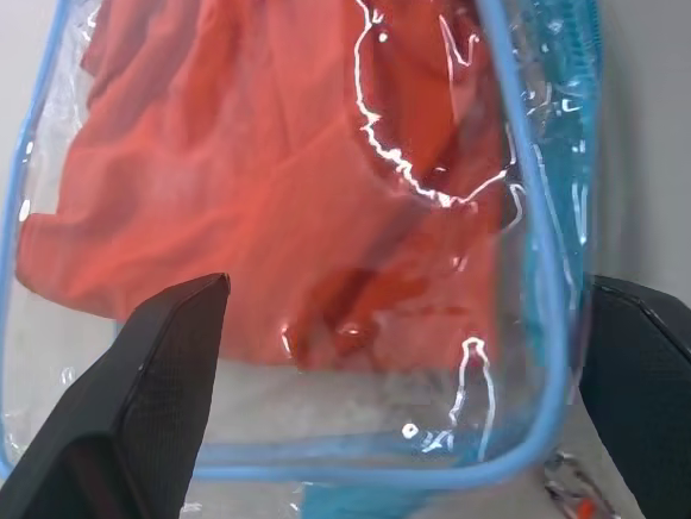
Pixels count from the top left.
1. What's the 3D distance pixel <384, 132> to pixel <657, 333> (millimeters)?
66 millimeters.
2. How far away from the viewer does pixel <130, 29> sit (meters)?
0.163 meters.
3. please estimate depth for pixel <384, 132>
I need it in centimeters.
10.7 centimeters.
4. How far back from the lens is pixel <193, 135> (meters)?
0.152 meters.
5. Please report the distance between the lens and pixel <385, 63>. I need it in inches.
4.4 inches.
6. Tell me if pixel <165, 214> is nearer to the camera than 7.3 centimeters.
No.
